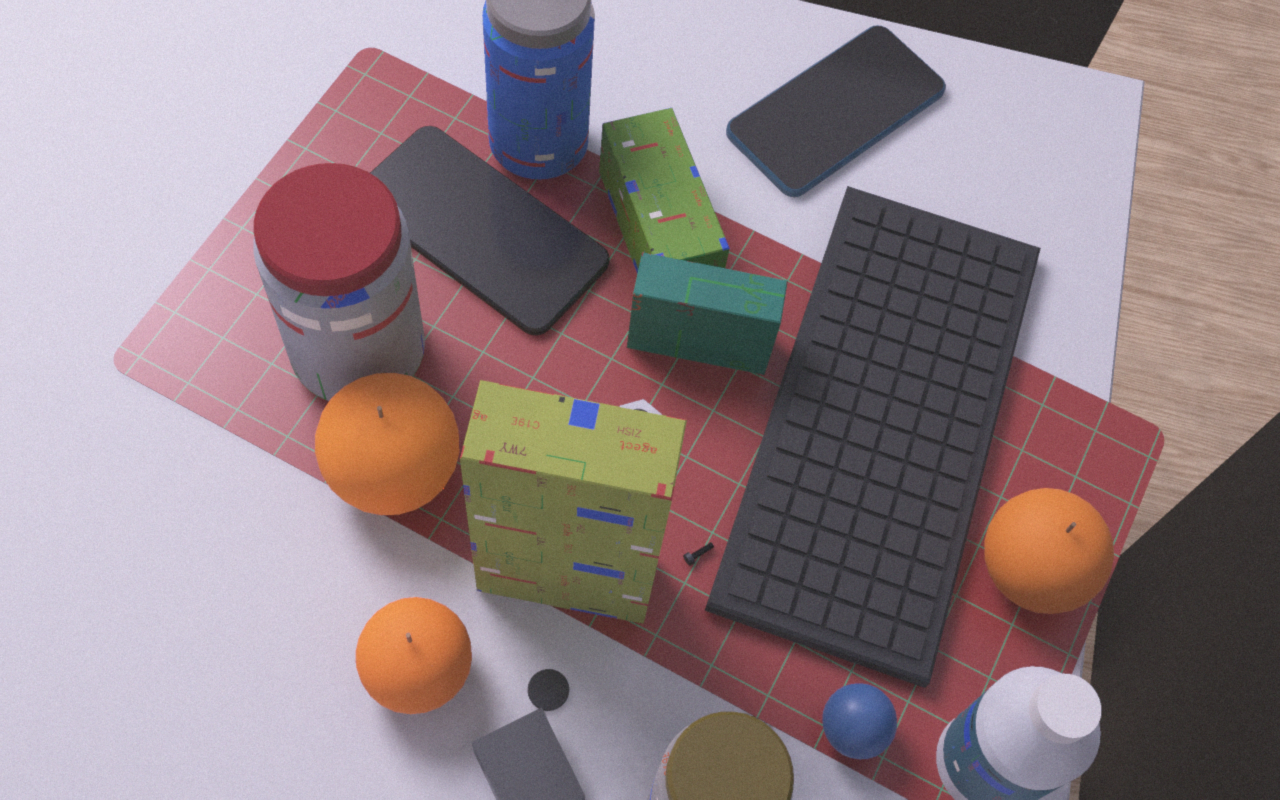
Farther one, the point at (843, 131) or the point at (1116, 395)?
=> the point at (1116, 395)
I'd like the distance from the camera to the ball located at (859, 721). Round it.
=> 0.74 m
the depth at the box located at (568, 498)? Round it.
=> 0.65 m
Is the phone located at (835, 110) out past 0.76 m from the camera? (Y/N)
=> Y
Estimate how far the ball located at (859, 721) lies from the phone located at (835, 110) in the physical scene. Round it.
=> 0.42 m
